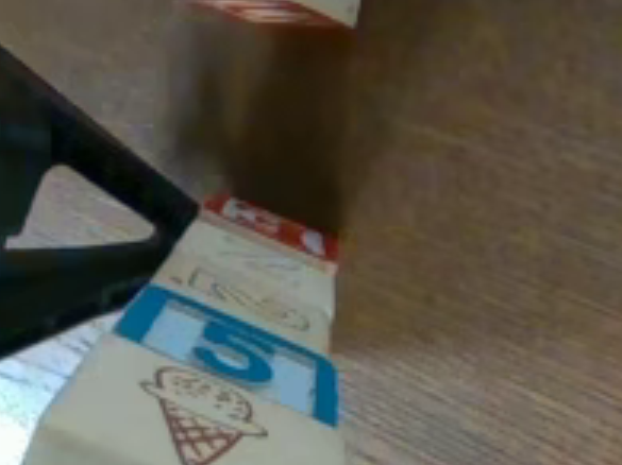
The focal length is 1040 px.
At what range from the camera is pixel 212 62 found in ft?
0.848

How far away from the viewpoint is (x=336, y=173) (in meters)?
0.241

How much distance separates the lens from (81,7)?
0.280m

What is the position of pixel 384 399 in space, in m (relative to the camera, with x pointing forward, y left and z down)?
(0.232, -0.015, 0.037)

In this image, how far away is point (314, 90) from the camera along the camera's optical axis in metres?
0.245

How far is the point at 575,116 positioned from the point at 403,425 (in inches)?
2.88

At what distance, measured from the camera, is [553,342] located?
21.5 centimetres

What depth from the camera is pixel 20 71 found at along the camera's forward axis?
7.89 inches

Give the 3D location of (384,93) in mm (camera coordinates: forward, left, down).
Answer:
(236, -15, -30)

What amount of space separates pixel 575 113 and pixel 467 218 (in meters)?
0.030

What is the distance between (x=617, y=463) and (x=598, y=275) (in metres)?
0.036

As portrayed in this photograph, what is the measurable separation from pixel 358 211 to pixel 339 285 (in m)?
0.017

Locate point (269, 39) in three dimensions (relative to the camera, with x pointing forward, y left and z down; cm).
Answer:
(25.1, 1.1, -4.6)

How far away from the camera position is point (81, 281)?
0.224 meters

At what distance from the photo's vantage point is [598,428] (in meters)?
0.210

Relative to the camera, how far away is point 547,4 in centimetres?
21.9
